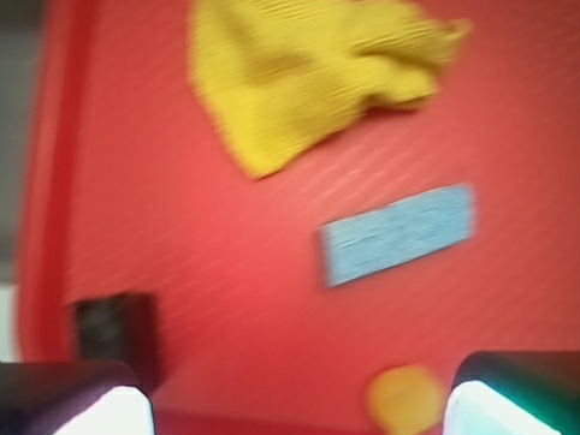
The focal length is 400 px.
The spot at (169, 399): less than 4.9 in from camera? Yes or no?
no
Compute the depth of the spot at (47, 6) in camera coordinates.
Somewhere near 9.8 in.
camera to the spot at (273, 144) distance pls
Approximately 9.0 in.
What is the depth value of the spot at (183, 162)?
About 9.1 in from the camera.
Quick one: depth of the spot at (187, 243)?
8.9 in, roughly.
